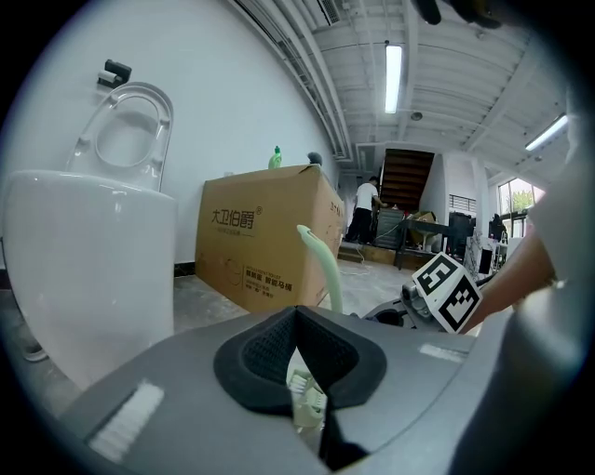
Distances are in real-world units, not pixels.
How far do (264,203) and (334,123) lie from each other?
2720mm

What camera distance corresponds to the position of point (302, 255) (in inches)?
19.25

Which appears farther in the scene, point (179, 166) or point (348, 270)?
point (348, 270)

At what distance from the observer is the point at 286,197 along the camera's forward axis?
511 mm

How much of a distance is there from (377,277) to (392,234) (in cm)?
161.5

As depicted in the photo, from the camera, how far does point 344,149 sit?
2993 mm

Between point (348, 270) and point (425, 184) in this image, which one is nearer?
point (348, 270)

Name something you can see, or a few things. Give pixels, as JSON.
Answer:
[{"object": "toilet brush", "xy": [330, 266]}]

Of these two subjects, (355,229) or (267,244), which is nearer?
(267,244)

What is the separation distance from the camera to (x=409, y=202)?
3693 millimetres

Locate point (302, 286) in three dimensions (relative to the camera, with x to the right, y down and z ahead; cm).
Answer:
(1.7, 18.0, 49.5)

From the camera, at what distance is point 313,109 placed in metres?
2.009

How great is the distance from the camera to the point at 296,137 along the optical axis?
1732 millimetres

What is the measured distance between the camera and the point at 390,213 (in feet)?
8.675

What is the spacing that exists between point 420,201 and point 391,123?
2.561 m

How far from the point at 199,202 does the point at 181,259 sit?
1.331 ft

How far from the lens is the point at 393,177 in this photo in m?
3.336

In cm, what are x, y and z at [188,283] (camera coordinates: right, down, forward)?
(-66.1, 28.4, 70.7)
